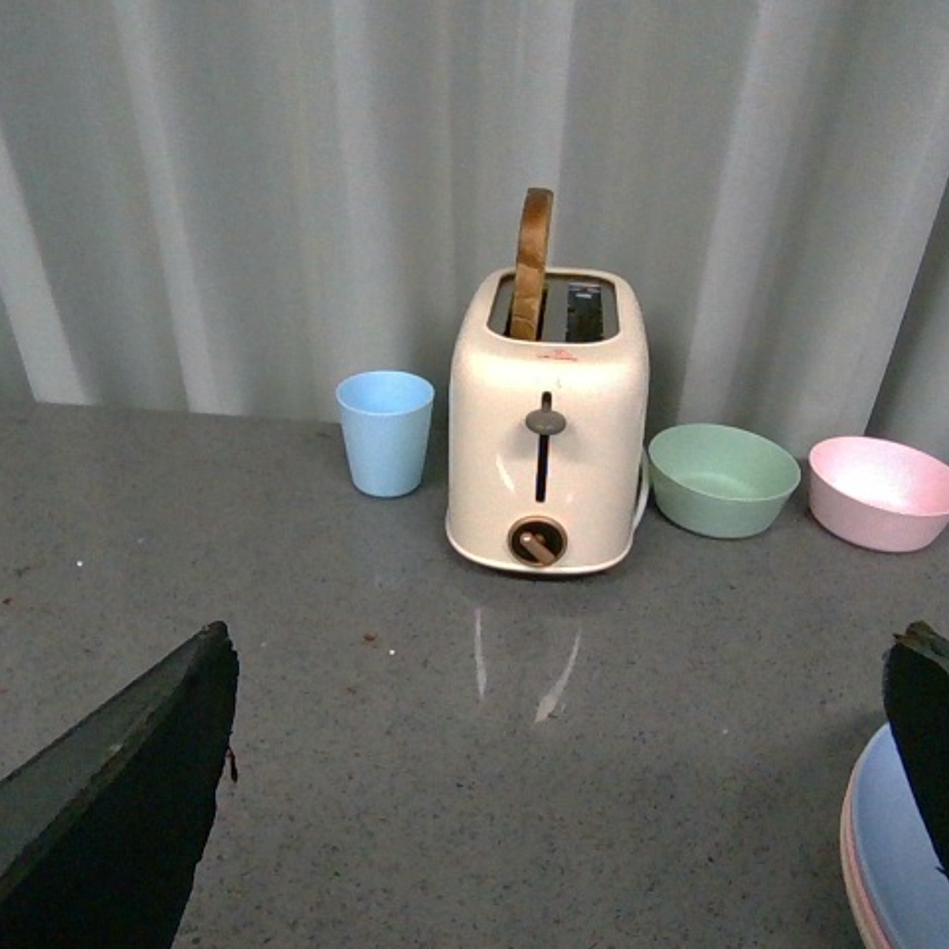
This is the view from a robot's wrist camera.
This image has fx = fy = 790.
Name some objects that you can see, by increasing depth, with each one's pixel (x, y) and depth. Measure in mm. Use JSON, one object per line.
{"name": "cream toaster", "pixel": [548, 475], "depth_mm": 495}
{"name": "blue cup", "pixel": [384, 414], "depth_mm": 592}
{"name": "green bowl", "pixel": [714, 481], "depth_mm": 683}

